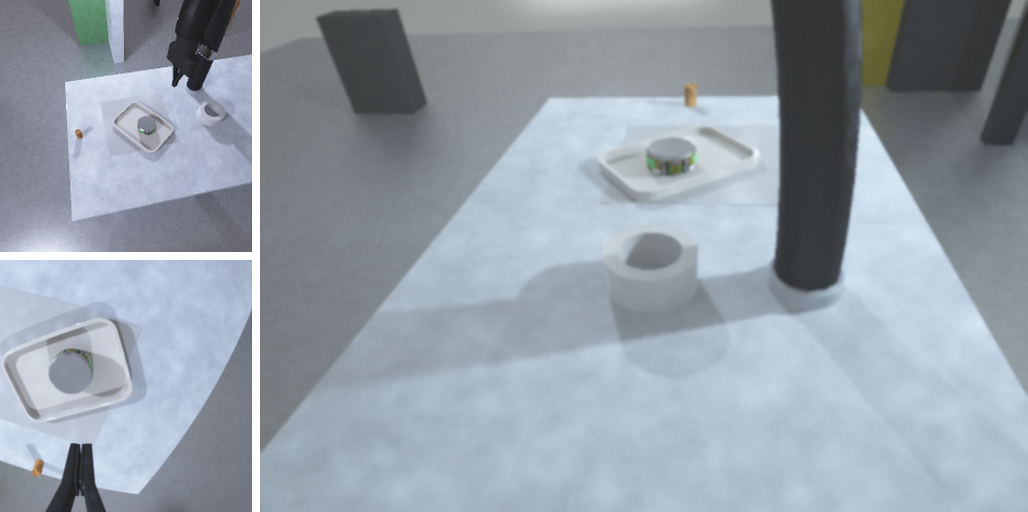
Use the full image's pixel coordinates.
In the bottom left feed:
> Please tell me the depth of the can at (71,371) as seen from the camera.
Roughly 34.9 centimeters
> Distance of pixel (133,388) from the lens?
Roughly 42.3 centimeters
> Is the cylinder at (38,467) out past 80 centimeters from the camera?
No
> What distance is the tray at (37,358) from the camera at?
Roughly 36.4 centimeters
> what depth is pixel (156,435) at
Roughly 49.0 centimeters
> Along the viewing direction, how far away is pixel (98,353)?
Roughly 37.7 centimeters
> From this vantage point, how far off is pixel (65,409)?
Roughly 42.1 centimeters
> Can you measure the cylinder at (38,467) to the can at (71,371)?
Roughly 29.7 centimeters
